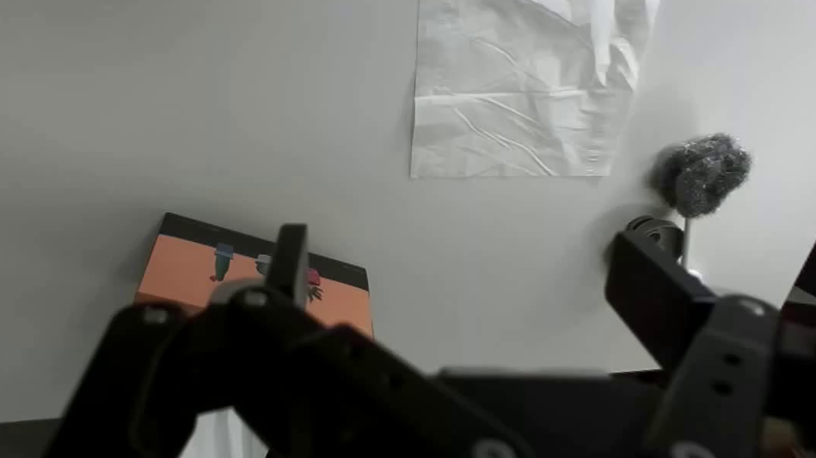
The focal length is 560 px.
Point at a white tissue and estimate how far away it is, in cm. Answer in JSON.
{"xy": [531, 45], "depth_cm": 52.2}
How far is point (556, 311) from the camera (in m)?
0.73
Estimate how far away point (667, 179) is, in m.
0.60
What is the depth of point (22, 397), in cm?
75.0
